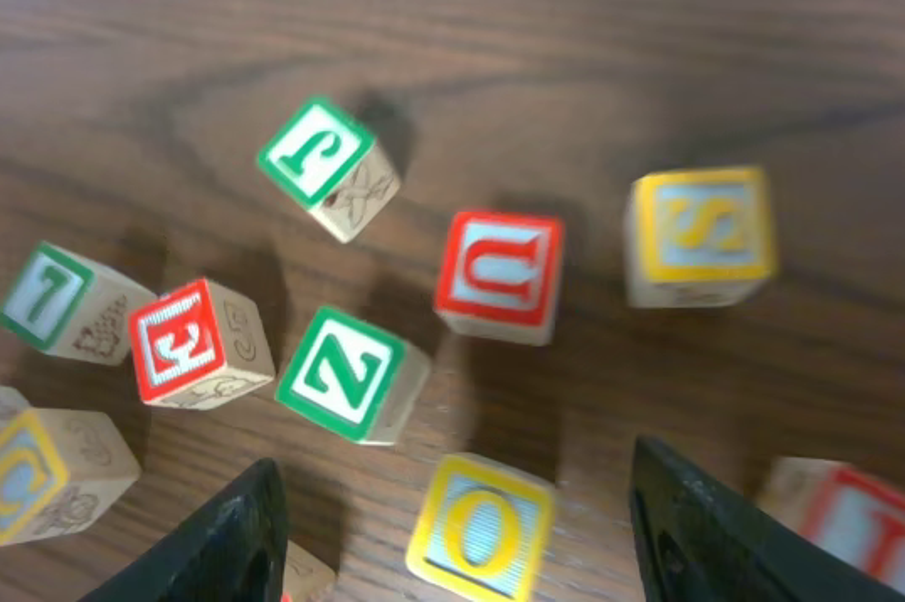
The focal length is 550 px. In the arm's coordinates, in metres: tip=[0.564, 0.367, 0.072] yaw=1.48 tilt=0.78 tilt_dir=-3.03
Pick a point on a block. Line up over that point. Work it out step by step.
Block: at (486, 518)
Where the gripper would land: (475, 493)
Gap right in the picture ≈ 0.003 m
Gap up in the picture ≈ -0.006 m
Picture right, in the arm's axes = (cos(yaw), sin(yaw)) = (cos(1.48), sin(1.48)) = (0.091, 0.996)
Picture up, in the arm's axes = (-sin(yaw), cos(yaw)) = (-0.996, 0.091)
Move = gap right * picture right + gap up * picture up = 0.003 * (0.091, 0.996) + (-0.006) * (-0.996, 0.091) = (0.006, 0.002) m
Goal = tip + move = (0.564, 0.367) + (0.006, 0.002) = (0.570, 0.369) m
Distance to move = sqrt(0.006^2 + 0.002^2) = 0.006 m
Lined up to begin with (within 0.02 m)? 0.006 < 0.02, so yes
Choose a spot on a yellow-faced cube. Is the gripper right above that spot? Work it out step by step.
Yellow-faced cube: at (52, 469)
Where the gripper would land: (475, 493)
Gap right in the picture ≈ -0.124 m
Gap up in the picture ≈ 0.005 m
Picture right, in the arm's axes = (cos(yaw), sin(yaw)) = (cos(1.48), sin(1.48)) = (0.091, 0.996)
Picture up, in the arm's axes = (-sin(yaw), cos(yaw)) = (-0.996, 0.091)
Move = gap right * picture right + gap up * picture up = -0.124 * (0.091, 0.996) + 0.005 * (-0.996, 0.091) = (-0.016, -0.123) m
Goal = tip + move = (0.564, 0.367) + (-0.016, -0.123) = (0.548, 0.244) m
Distance to move = sqrt((-0.016)^2 + (-0.123)^2) = 0.124 m
Lined up (within 0.02 m)? 0.124 >= 0.02, so no
